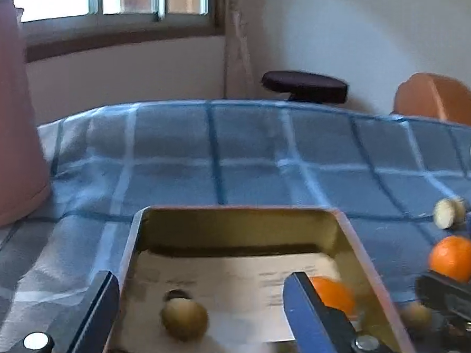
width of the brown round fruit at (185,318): 3 centimeters.
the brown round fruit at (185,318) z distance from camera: 18 centimeters.
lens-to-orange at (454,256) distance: 20 centimeters.
